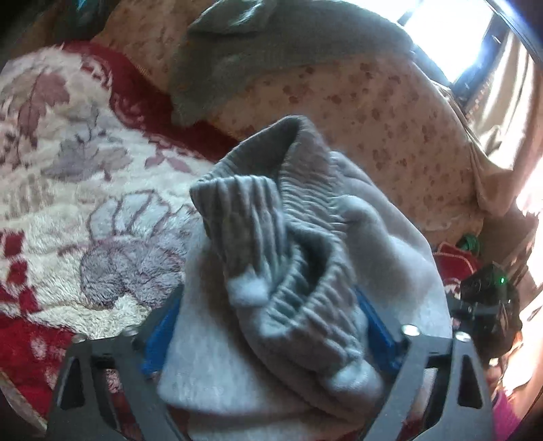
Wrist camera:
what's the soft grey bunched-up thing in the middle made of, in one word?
fabric
What is the depth value of the spot seen at (x=272, y=305)? No need to be exact.
3 inches
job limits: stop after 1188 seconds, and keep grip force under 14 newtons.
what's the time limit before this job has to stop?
1188 seconds
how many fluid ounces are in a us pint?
there are 16 us fluid ounces in a us pint.
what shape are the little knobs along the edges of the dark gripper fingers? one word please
round
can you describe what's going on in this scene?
a bunched-up piece of grey fabric sits in front of the camera, with dark gripper fingers near the bottom of the view. behind it are floral-patterned fabrics in red, cream and pinkish tones, with another grey cloth draped at the top. bright light comes in at the upper right.
